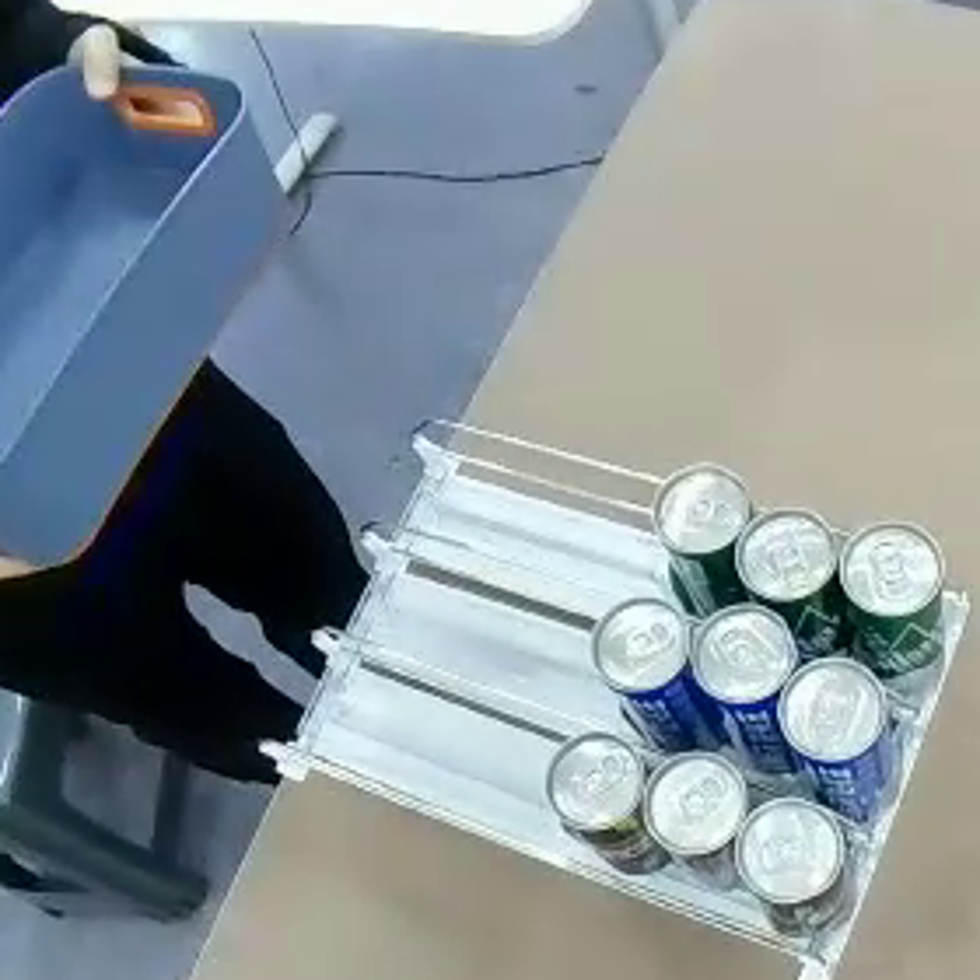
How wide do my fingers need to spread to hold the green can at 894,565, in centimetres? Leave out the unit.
4.7
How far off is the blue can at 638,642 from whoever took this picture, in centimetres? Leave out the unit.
62.2
